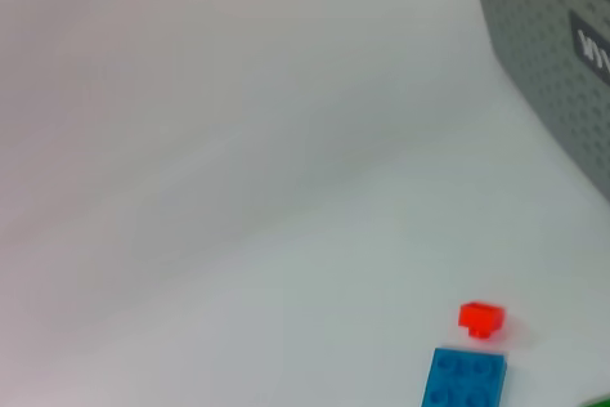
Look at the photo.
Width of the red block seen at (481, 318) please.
About 1.8 cm
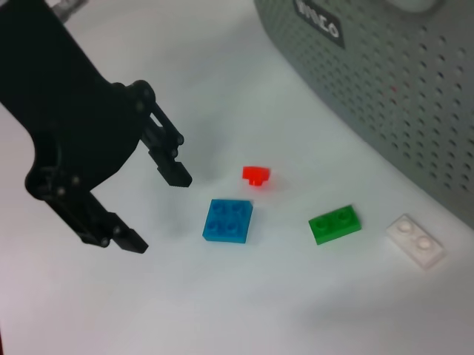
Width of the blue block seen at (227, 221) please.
About 3.2 cm
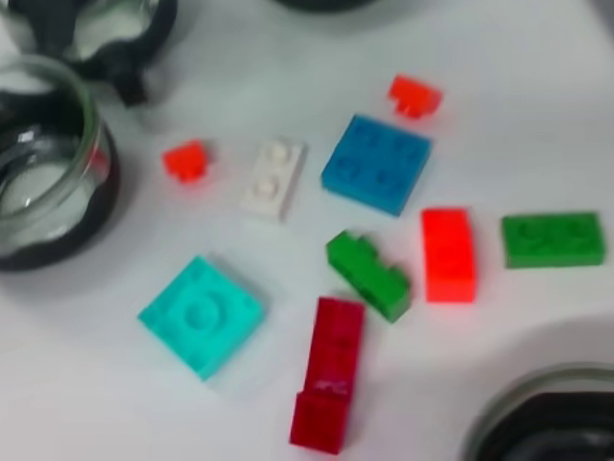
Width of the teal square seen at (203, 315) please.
About 3.3 cm
